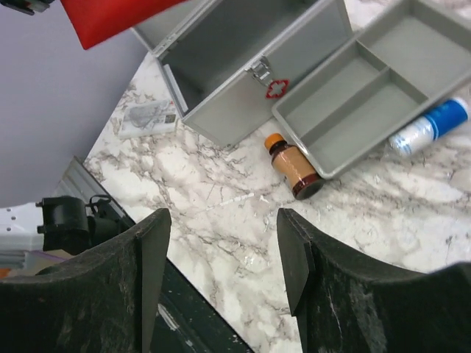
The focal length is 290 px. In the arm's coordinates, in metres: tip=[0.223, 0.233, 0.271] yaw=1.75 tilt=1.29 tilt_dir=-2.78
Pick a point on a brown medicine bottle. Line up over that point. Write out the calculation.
Brown medicine bottle: pixel (290, 162)
Spot straight below the gripper: (340, 254)
Gap right in the picture ≈ -0.038 m
Gap up in the picture ≈ 0.117 m
Picture right, in the arm's axes = (cos(yaw), sin(yaw)) = (cos(1.75), sin(1.75)) = (-0.178, 0.984)
Picture up, in the arm's axes = (-sin(yaw), cos(yaw)) = (-0.984, -0.178)
Move = gap right · picture right + gap up · picture up = -0.038 · (-0.178, 0.984) + 0.117 · (-0.984, -0.178) = (-0.108, -0.058) m
Goal = tip + move = (0.223, 0.233) + (-0.108, -0.058) = (0.115, 0.175) m
Length of the move = √((-0.108)² + (-0.058)²) = 0.123 m
Lined up already (within 0.02 m)? 0.123 ≥ 0.02, so no
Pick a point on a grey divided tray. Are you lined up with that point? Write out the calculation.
Grey divided tray: pixel (409, 59)
Spot straight below the gripper: (340, 254)
Gap right in the picture ≈ 0.123 m
Gap up in the picture ≈ 0.241 m
Picture right, in the arm's axes = (cos(yaw), sin(yaw)) = (cos(1.75), sin(1.75)) = (-0.178, 0.984)
Picture up, in the arm's axes = (-sin(yaw), cos(yaw)) = (-0.984, -0.178)
Move = gap right · picture right + gap up · picture up = 0.123 · (-0.178, 0.984) + 0.241 · (-0.984, -0.178) = (-0.259, 0.078) m
Goal = tip + move = (0.223, 0.233) + (-0.259, 0.078) = (-0.036, 0.311) m
Length of the move = √((-0.259)² + 0.078²) = 0.270 m
Lined up (within 0.02 m)? 0.270 ≥ 0.02, so no
